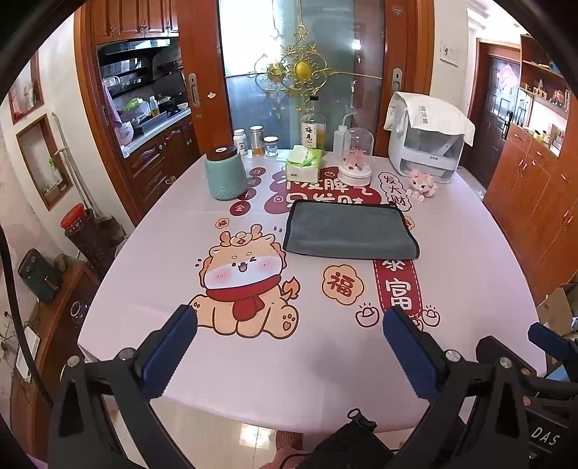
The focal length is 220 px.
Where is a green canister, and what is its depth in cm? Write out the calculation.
Pixel: (225, 172)
Opposite edges: (206, 176), (245, 169)
Apparent size = √((245 − 206)² + (176 − 169)²) = 40 px
True size ≈ 10.6 cm
Distance from the camera = focal length × true size ÷ apparent size = 220 × 10.6 ÷ 40 = 58.3 cm
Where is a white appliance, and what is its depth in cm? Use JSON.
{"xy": [426, 145], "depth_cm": 58.5}
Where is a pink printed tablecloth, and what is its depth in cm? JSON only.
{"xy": [289, 361], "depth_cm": 31.1}
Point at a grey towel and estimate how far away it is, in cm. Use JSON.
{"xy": [348, 230], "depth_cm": 48.0}
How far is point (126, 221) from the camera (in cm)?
127.6
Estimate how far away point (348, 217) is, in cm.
52.0
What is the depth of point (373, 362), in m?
0.300
